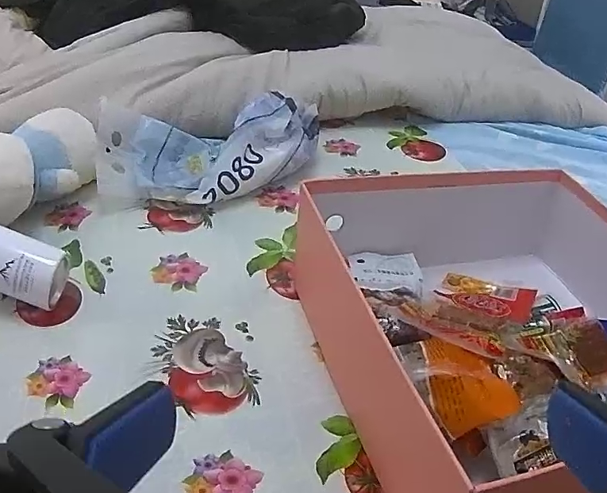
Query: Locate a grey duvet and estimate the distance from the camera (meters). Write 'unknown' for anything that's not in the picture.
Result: (174, 71), 0.825 meters
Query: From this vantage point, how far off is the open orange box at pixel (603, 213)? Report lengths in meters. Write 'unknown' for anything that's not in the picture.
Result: 0.555 meters
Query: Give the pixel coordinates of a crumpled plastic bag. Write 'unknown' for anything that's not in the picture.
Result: (214, 154)
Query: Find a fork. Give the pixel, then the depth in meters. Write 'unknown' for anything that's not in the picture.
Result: unknown
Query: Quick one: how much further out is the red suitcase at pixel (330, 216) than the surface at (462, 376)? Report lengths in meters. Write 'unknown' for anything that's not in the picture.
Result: unknown
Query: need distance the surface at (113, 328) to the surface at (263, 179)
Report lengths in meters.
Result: 0.267 meters
